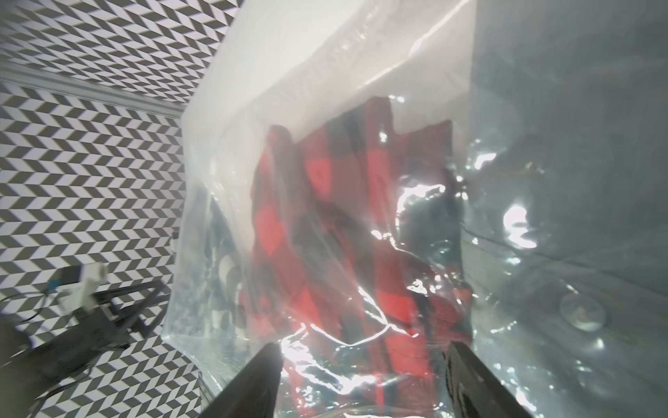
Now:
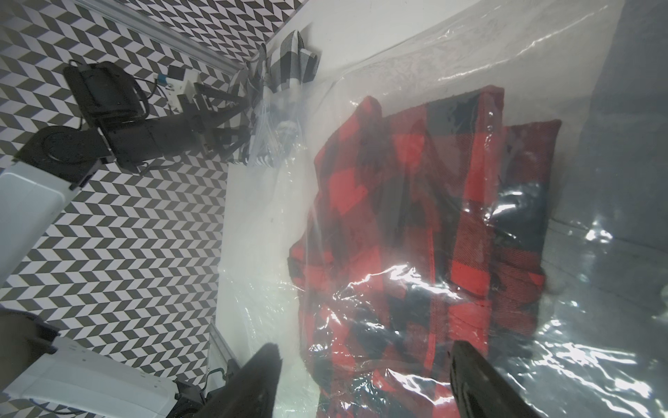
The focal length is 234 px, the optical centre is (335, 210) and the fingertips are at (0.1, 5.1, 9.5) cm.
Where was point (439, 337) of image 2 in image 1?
[383, 374]
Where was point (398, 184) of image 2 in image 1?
[312, 213]
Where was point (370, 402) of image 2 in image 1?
out of view
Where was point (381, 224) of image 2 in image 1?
[305, 259]
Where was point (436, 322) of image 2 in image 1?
[376, 359]
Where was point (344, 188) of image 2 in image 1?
[268, 226]
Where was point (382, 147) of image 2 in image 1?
[295, 176]
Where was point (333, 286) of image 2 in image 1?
[276, 334]
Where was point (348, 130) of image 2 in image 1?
[265, 163]
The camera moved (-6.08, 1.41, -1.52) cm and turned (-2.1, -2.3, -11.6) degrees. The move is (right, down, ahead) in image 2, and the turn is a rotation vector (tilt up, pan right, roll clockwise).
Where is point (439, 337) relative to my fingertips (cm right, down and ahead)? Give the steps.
Same point in image 1: (383, 374)
Lens distortion: small
Without the rotation = (383, 374) rotated by (2.1, 2.3, 11.6) degrees = (359, 370)
Disparity in x = 359 − 439 = -80 px
Pixels from centre = 359 − 335 = 24 px
Depth = (focal length × move right − pixels from centre × move ahead) ÷ disparity = (234 × (-6.08) − 24 × (-1.52)) ÷ (-80) = (-1422.72 − (-36.48)) ÷ (-80) = -1386.24 ÷ (-80) = 17.3 cm
Right of the camera ≈ 7.7 cm
Down from the camera ≈ 8.8 cm
Offset = (right, down, depth) − fingertips = (7.7, 8.8, 17.3) − (0.1, 5.1, 9.5) = (7.6, 3.7, 7.8) cm
Would closing now pinch that exact spot? no
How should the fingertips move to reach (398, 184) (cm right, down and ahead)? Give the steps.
Same point in image 1: (312, 213)
Lens distortion: small
Without the rotation = (312, 213) rotated by (2.1, 2.3, 11.6) degrees = (322, 201)
Disparity in x = 322 − 398 = -76 px
Pixels from centre = 322 − 335 = -13 px
Depth = (focal length × move right − pixels from centre × move ahead) ÷ disparity = (234 × (-6.08) − (-13) × (-1.52)) ÷ (-76) = (-1422.72 − 19.76) ÷ (-76) = -1442.48 ÷ (-76) = 19.0 cm
Right of the camera = (x − centre x) × depth ÷ focal length = (398 − 335) × 19.0 ÷ 234 = 5.1 cm
Down from the camera = (y − centre y) × depth ÷ focal length = (184 − 210) × 19.0 ÷ 234 = -2.1 cm
Offset = (right, down, depth) − fingertips = (5.1, -2.1, 19.0) − (0.1, 5.1, 9.5) = (5.0, -7.2, 9.5) cm
Would closing now pinch that exact spot? no
